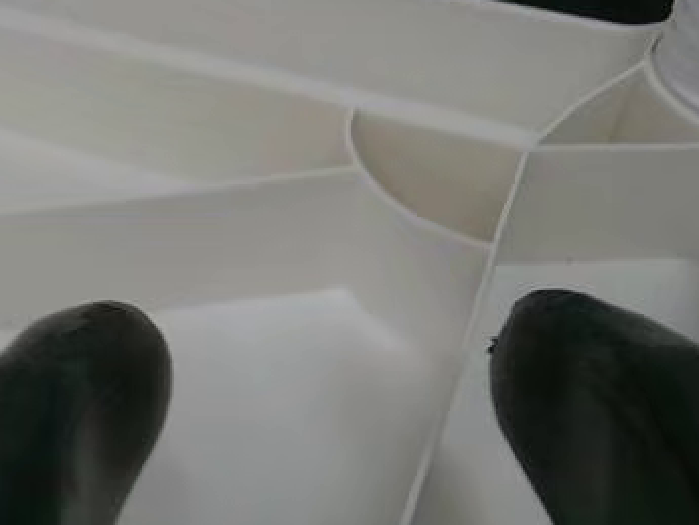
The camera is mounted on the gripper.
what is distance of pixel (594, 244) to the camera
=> 18.2cm.
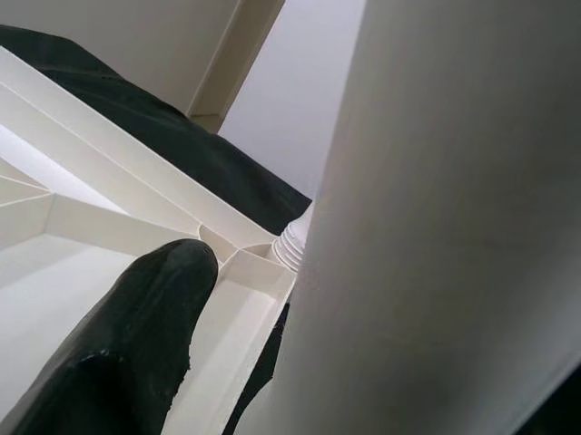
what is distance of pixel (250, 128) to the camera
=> 56.0cm.
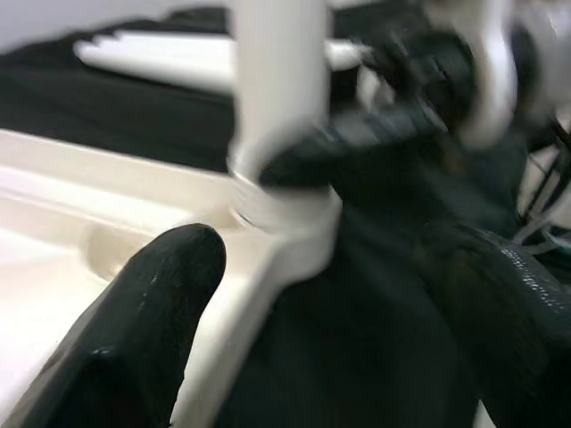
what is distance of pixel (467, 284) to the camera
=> 7.6cm.
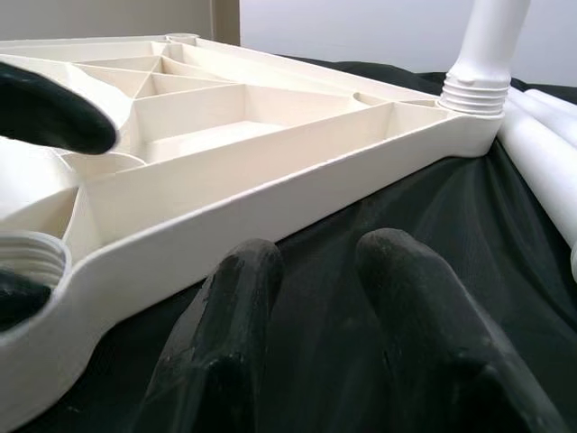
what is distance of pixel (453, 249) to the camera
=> 17.4cm.
